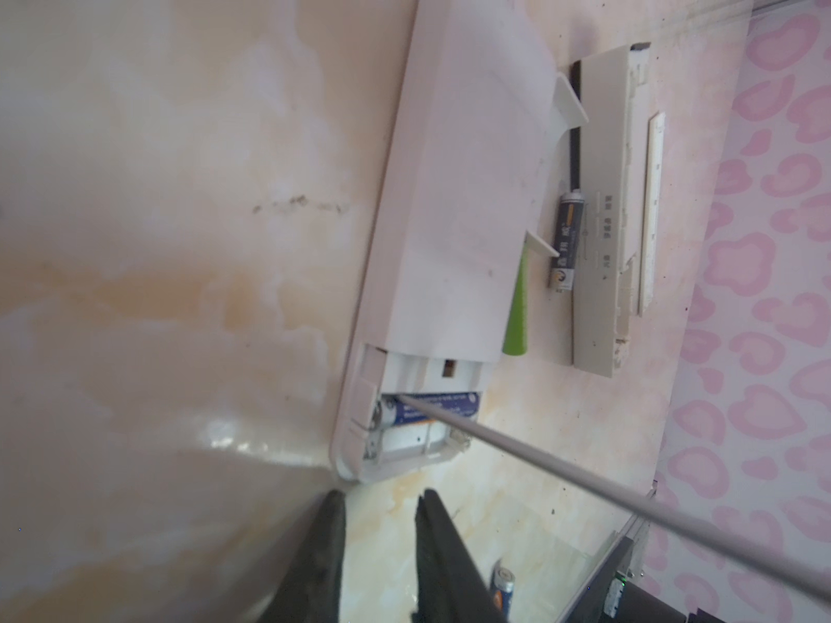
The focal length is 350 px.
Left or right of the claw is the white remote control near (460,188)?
Right for the white remote control near (460,188).
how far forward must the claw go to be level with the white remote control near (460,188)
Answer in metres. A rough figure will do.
Looks like 0.03 m.
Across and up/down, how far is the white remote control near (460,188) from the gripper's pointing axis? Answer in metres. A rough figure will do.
Shift 0.02 m right and 0.07 m up.
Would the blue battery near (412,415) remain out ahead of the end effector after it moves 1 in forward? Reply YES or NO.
NO
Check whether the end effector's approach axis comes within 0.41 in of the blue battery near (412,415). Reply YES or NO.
NO
